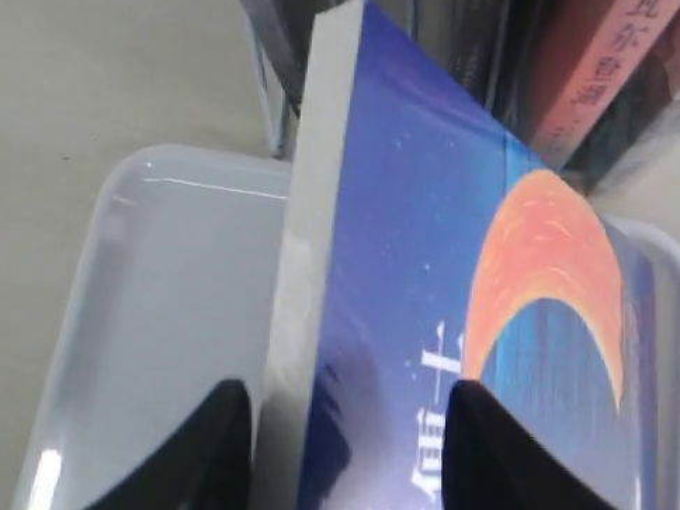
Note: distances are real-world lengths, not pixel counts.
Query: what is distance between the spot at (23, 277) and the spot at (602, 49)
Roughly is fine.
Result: Approximately 10 inches.
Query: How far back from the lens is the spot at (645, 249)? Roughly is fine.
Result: Approximately 11 inches.
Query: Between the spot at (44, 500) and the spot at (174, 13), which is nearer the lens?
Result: The spot at (44, 500).
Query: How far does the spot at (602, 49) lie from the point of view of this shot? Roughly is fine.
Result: Approximately 7 inches.
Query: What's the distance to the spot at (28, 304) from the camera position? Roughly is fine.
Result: Approximately 12 inches.
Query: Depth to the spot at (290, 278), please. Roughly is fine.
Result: Approximately 5 inches.
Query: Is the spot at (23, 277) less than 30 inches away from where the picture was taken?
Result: Yes.
